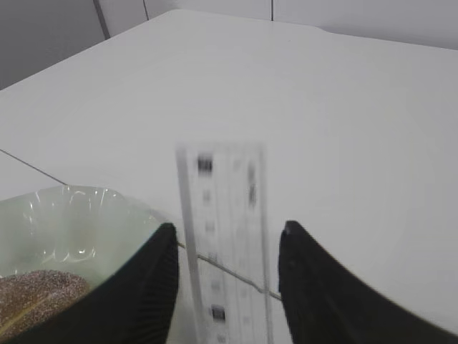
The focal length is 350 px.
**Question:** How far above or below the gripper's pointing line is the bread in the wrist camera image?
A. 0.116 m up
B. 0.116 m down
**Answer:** B

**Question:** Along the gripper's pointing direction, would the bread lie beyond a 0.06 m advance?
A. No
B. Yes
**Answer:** B

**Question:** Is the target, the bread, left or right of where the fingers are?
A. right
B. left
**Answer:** B

